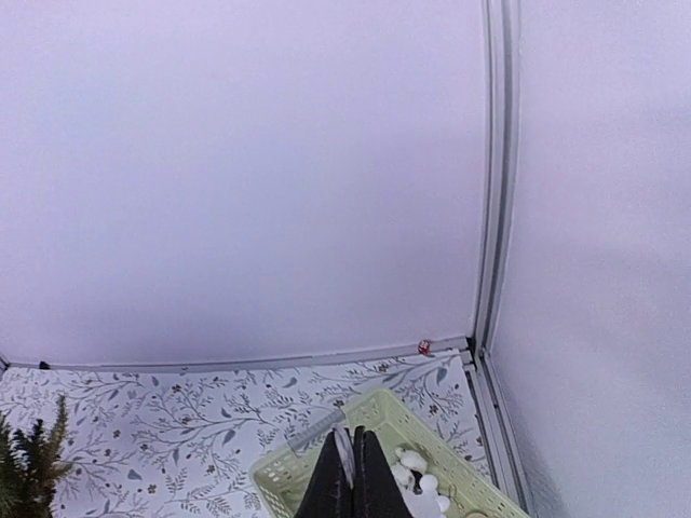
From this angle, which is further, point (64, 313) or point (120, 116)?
point (64, 313)

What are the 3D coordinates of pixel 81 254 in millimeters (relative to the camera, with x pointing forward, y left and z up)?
(488, 429, 5)

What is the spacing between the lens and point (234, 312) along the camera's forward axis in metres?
0.564

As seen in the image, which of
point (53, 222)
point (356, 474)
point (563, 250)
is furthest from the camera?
point (53, 222)

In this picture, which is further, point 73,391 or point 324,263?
point 73,391

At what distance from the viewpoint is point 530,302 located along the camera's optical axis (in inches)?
16.03

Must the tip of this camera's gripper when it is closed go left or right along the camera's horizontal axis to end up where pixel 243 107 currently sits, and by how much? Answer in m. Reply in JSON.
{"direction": "left", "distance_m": 0.117}

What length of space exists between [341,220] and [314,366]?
266mm

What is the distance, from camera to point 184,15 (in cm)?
30.6

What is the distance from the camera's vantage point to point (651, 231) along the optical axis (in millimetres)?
182

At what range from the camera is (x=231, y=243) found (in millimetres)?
484

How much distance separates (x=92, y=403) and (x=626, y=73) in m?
0.892

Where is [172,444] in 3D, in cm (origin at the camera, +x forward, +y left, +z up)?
(49.7, 28.3, -30.2)

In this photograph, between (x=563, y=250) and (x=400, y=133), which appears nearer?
(x=563, y=250)

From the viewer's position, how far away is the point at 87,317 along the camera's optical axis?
22.70 inches

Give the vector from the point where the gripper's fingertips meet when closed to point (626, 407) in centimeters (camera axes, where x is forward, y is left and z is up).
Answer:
(11.9, -21.6, -6.4)

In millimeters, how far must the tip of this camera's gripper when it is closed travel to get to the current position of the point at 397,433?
431

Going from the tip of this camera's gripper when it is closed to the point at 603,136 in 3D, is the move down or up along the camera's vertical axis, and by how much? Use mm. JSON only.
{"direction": "up", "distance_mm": 142}

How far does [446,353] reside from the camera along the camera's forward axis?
1.880 ft

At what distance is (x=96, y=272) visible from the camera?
511mm

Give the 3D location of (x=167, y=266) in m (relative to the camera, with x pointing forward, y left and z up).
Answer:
(0.506, 0.268, -0.013)

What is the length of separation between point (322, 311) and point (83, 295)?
43.5 cm

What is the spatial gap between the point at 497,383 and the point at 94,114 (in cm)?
70.3

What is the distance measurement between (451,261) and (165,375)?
0.546m

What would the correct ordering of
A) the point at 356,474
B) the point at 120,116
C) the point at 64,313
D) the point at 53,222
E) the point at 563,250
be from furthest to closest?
the point at 64,313 > the point at 53,222 > the point at 120,116 > the point at 563,250 > the point at 356,474

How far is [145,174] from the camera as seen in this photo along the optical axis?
41.6 cm

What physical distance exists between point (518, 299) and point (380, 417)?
24.6 centimetres
